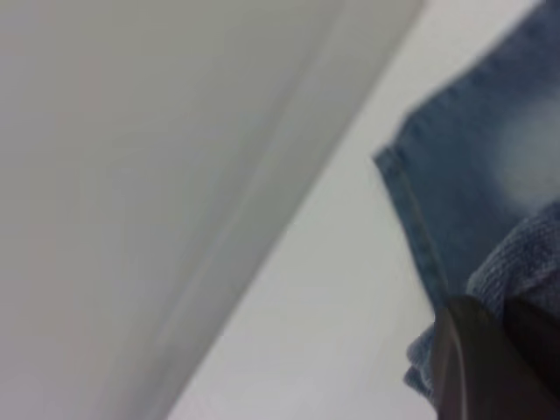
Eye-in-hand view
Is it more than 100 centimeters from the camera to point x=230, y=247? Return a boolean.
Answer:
false
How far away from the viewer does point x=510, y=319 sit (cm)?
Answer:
12.3
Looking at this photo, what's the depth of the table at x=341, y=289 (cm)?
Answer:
42.1
